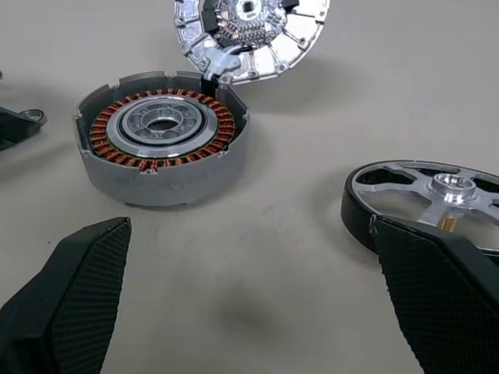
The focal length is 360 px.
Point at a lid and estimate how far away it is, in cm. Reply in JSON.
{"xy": [248, 22], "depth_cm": 21.3}
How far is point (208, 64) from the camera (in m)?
0.217
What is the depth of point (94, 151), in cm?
18.4
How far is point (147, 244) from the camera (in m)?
0.166
